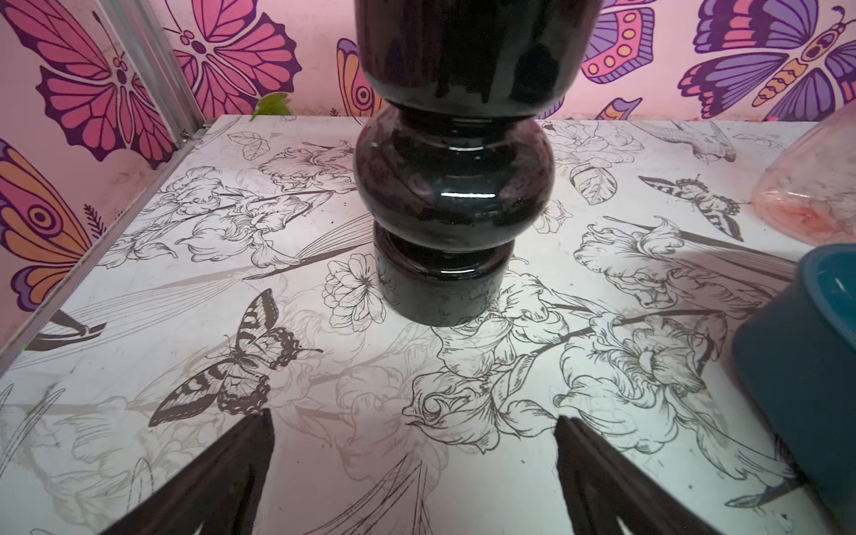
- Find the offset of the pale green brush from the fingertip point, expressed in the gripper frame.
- left: 17.5 centimetres, then up: 8.4 centimetres, then forward: 35.5 centimetres
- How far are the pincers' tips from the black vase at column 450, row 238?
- about 7.0 centimetres
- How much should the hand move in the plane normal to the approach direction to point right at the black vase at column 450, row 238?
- right: 1.6 centimetres, then up: 3.9 centimetres
